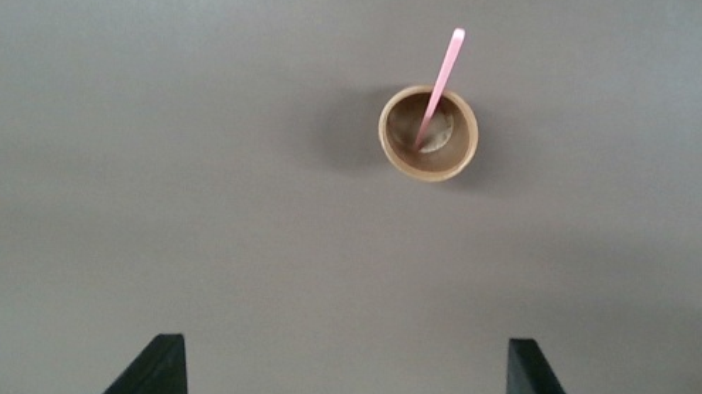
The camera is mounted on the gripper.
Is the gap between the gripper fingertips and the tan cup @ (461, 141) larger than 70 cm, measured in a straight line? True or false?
false

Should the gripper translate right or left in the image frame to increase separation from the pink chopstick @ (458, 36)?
left

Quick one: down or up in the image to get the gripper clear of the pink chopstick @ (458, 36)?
down

